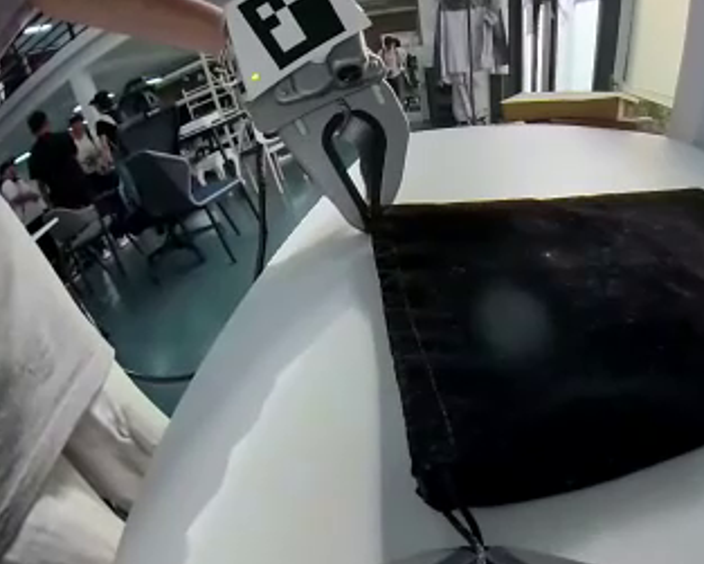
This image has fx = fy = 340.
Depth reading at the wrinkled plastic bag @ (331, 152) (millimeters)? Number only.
not in frame
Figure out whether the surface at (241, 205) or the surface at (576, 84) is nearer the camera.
surface at (576, 84)
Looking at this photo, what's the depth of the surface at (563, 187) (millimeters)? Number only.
311
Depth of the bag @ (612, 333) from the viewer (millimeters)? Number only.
137
